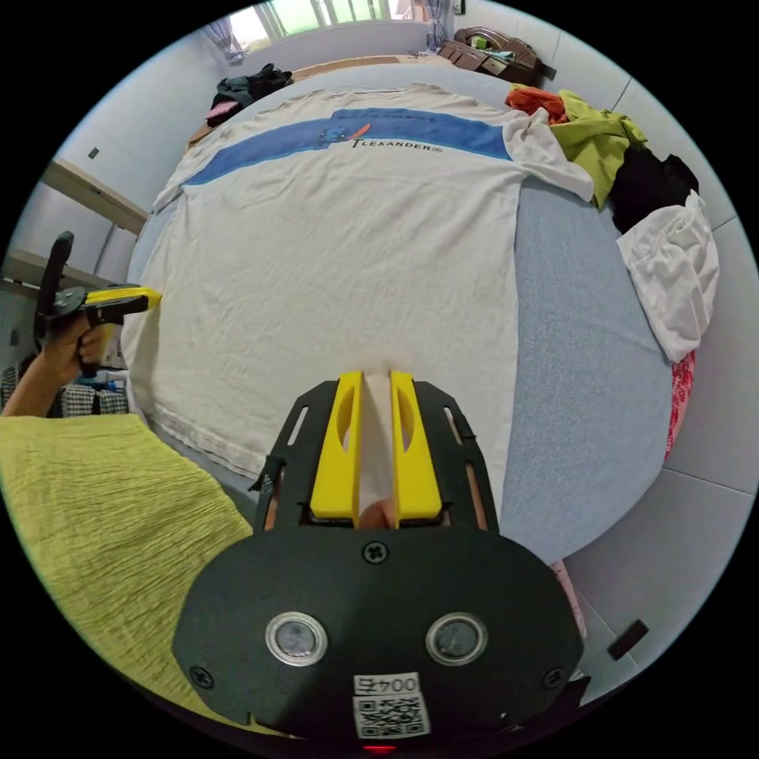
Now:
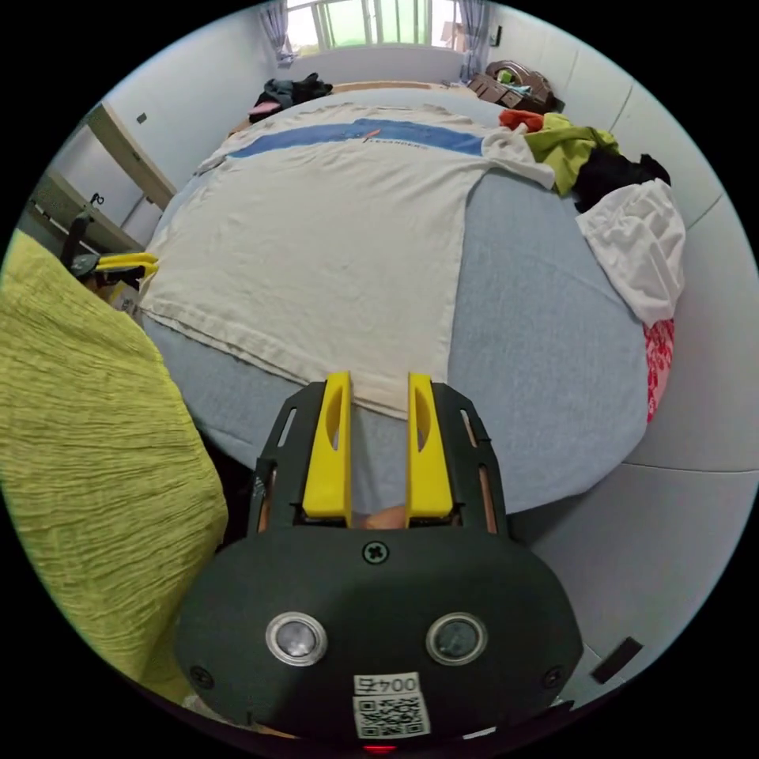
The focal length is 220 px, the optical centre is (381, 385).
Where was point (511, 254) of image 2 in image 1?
[566, 325]
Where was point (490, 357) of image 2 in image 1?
[540, 462]
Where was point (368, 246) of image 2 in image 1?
[407, 345]
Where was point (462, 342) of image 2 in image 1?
[517, 455]
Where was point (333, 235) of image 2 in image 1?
[356, 326]
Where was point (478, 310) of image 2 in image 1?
[533, 414]
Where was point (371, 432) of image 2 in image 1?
hidden
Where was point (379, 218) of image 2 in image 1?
[412, 292]
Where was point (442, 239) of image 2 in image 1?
[496, 322]
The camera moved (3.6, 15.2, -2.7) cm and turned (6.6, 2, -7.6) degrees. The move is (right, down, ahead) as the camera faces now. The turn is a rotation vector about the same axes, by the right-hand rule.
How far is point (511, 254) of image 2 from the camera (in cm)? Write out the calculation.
In image 1: (566, 325)
Lens distortion: too large to triangulate
Estimated depth ≈ 22.5 cm
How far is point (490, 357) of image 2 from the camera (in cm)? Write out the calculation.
In image 1: (540, 462)
Lens distortion: too large to triangulate
Estimated depth ≈ 20.8 cm
